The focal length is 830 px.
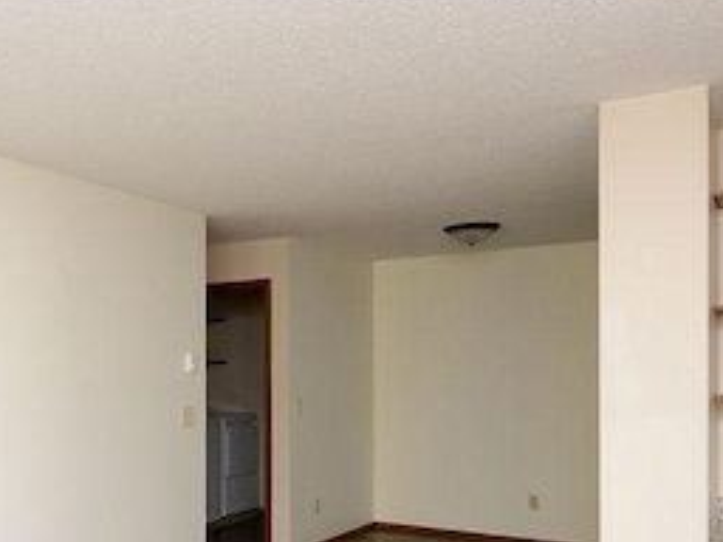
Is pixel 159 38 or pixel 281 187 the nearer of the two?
pixel 159 38

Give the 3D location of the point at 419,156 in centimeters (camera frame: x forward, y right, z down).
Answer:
(405, 22, -50)

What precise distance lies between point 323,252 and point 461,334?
54.5 inches

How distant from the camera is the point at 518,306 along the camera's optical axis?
6.94 m

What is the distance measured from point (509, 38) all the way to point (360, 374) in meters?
4.63

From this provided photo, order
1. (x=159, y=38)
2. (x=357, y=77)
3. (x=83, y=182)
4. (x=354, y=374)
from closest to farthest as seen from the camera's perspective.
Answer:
1. (x=159, y=38)
2. (x=357, y=77)
3. (x=83, y=182)
4. (x=354, y=374)

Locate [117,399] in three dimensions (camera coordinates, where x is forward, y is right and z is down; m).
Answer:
(4.27, -1.30, 0.68)

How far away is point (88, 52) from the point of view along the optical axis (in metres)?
2.55

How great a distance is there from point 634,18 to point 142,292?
281 cm

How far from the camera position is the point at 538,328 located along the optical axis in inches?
270

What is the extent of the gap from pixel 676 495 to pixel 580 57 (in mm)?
1517

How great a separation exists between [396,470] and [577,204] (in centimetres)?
287

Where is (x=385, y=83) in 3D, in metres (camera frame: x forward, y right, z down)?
(3.05, 0.05, -0.63)

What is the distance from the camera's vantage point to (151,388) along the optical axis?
4550mm

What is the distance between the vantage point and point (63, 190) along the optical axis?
4.03 meters

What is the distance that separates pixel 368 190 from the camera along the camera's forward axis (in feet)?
15.4

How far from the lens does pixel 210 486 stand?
676 cm

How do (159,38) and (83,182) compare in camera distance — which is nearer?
(159,38)

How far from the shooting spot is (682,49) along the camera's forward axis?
2.94 m

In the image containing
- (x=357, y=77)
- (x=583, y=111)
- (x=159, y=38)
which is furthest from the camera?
(x=583, y=111)

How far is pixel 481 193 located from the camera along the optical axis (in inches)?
193

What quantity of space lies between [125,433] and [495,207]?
8.40 feet

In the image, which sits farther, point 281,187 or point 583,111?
point 281,187
